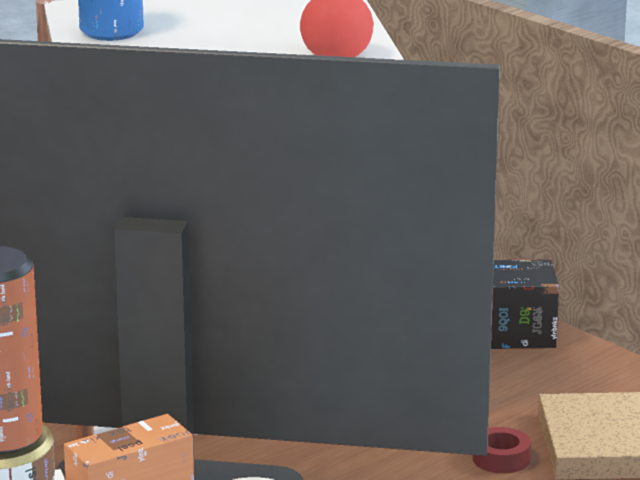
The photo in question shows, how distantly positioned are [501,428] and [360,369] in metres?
0.242

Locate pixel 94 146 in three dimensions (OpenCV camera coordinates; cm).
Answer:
(-18.1, -7.5, 183.6)

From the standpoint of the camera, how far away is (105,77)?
1.810 meters

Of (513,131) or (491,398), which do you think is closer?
(491,398)

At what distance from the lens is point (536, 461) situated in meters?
2.056

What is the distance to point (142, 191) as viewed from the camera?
1845 mm

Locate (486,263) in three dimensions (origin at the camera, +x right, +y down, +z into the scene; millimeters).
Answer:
(133, 19, 1823)

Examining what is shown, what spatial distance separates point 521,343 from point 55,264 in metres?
0.567

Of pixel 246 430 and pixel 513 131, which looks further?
pixel 513 131

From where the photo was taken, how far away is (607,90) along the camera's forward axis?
8.211 feet

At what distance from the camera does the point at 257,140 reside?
181.2 cm

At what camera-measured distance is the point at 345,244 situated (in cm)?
183.6

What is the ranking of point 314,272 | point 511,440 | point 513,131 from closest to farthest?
point 314,272 → point 511,440 → point 513,131

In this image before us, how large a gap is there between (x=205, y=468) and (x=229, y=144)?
34.8cm

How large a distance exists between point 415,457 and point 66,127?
1.531 ft

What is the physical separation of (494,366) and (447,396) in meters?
0.357

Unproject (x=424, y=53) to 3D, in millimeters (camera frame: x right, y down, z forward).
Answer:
(123, -220, 2706)

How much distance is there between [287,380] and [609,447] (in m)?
0.322

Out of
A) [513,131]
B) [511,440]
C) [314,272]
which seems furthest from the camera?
[513,131]

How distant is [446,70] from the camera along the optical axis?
1.764 meters

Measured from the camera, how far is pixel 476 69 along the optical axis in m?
1.759

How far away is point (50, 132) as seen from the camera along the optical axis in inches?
72.32
